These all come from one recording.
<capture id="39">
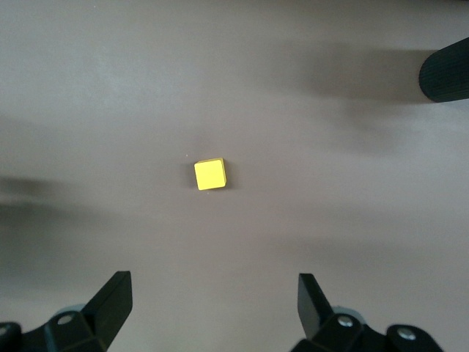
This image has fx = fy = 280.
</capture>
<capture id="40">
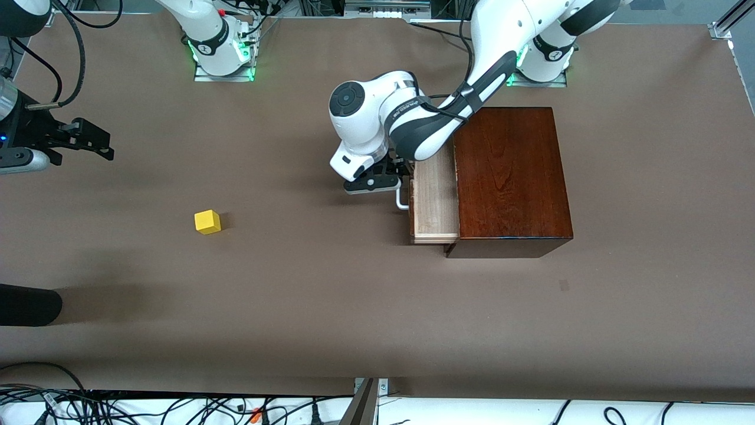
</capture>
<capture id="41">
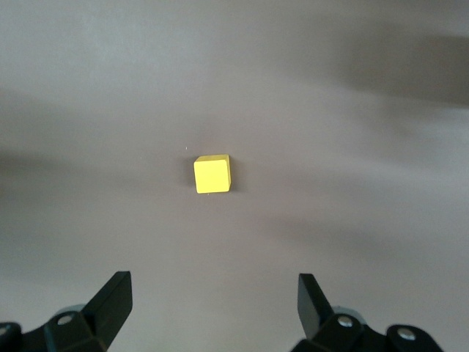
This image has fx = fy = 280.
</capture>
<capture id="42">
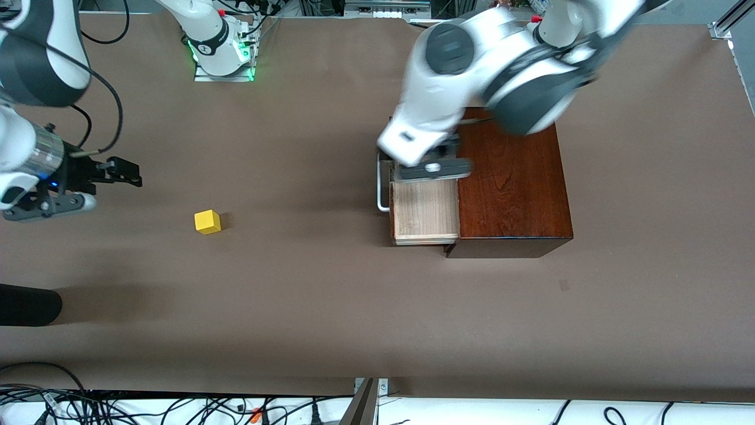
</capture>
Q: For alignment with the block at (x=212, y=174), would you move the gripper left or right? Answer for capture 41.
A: Left.
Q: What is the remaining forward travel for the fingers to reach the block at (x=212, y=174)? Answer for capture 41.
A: Approximately 10.5 in.
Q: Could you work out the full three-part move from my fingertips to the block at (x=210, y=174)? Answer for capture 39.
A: Left 1.3 in / up 1.0 in / forward 13.9 in.
